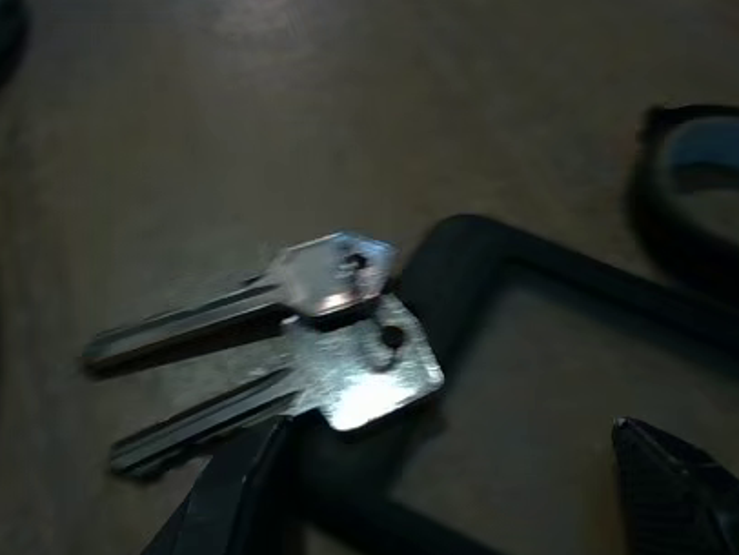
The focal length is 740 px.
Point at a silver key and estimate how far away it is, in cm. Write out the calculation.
Location: (326, 275)
Edge pixels: (84, 349), (391, 259)
Apparent size = √((391 − 84)² + (349 − 259)²) = 320 px
Actual size ≈ 5.1 cm
Distance from the camera = focal length × actual size ÷ apparent size = 740 × 5.1 ÷ 320 = 11.8 cm
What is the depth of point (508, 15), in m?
0.175
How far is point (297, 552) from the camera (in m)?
0.102
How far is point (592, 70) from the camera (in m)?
0.165
